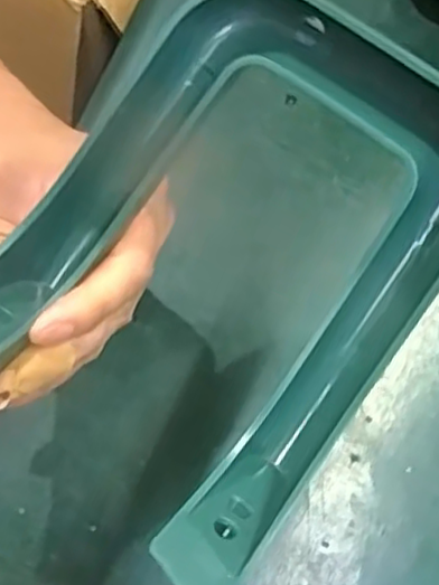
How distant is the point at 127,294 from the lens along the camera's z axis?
24.8cm

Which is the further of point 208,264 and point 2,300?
point 208,264

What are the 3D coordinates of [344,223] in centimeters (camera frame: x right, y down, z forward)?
(6.1, -3.3, 37.2)

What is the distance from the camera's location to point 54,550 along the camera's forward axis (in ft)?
1.03

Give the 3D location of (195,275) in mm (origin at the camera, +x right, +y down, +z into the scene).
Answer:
(-12, -7, 359)

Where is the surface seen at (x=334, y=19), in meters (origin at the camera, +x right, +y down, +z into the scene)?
(0.033, -0.078, 0.225)

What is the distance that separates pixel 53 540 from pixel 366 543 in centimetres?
14.0

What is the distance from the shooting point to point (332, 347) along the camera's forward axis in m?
0.23

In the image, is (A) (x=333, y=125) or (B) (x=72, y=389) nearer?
(B) (x=72, y=389)

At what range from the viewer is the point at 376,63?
0.23 metres

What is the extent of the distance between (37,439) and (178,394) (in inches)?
2.65

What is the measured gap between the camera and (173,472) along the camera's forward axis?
32.6 cm

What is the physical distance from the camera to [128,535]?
317 millimetres

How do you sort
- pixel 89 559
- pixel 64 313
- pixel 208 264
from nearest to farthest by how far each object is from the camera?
pixel 64 313 → pixel 89 559 → pixel 208 264

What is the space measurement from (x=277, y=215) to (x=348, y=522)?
15.2 centimetres

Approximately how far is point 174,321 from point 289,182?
92 millimetres

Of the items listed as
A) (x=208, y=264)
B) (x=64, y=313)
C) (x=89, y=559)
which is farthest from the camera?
(x=208, y=264)

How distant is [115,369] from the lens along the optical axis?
340 mm

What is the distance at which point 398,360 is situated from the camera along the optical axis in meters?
0.35

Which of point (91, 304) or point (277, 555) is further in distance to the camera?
point (277, 555)

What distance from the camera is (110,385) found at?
1.108 feet

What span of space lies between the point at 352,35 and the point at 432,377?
0.18m

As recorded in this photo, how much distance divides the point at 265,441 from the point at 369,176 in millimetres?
191
